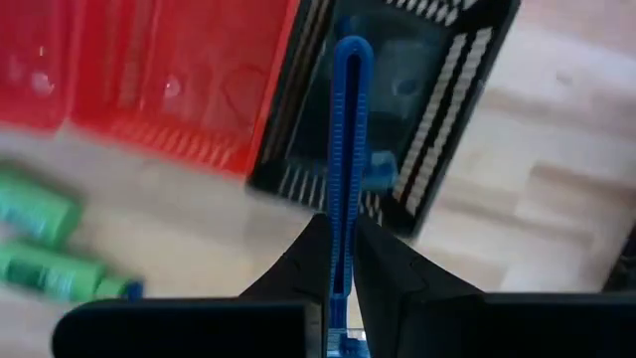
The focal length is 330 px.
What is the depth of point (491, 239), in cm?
25.9
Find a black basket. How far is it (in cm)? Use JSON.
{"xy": [433, 38], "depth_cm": 22.1}
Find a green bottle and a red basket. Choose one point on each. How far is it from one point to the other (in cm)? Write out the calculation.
Green bottle: pixel (70, 277), depth ≈ 24.6 cm
Red basket: pixel (177, 59), depth ≈ 22.9 cm
Offset in the image plane ≈ 18.5 cm
Depth offset = 24.6 - 22.9 = 1.7 cm
Total distance = sqrt(offset in the image plane^2 + depth offset^2) = sqrt(18.5^2 + 1.7^2) = 18.6 cm
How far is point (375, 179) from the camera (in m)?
0.241
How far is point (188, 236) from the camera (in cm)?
26.3
